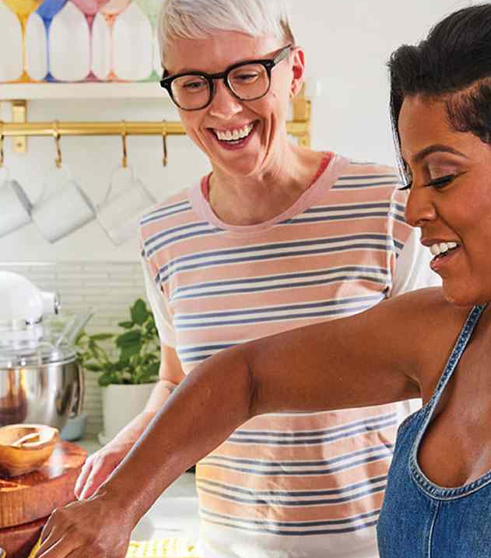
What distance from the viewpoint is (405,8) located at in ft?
9.45

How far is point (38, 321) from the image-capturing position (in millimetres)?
2646

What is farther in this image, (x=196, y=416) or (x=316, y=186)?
(x=316, y=186)

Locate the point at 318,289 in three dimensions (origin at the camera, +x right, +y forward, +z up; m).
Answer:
(0.10, 1.78, -0.01)

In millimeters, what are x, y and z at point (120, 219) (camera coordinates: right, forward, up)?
(-280, 2904, 134)

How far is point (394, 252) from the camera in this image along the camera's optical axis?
1.79m

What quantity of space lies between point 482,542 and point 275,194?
755mm

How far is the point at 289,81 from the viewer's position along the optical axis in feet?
5.95

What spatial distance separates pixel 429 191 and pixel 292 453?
62 centimetres

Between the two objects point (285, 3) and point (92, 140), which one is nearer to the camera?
point (285, 3)

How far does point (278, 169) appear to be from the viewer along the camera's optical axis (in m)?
1.83

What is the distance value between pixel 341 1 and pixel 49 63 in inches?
25.9

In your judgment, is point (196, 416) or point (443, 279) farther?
point (196, 416)

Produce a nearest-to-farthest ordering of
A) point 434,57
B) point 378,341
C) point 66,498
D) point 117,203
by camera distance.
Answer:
point 434,57, point 378,341, point 66,498, point 117,203

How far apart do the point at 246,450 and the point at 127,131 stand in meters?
1.27

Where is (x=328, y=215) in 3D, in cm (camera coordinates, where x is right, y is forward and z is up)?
(12, 181, 9)

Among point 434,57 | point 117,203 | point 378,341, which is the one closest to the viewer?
point 434,57

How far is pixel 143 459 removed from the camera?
1.46 metres

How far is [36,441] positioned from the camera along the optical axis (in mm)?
2123

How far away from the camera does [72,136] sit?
9.68 ft

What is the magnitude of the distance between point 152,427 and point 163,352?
18.3 inches

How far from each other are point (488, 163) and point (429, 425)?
0.30 meters

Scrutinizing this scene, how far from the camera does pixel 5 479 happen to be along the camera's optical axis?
2104 millimetres
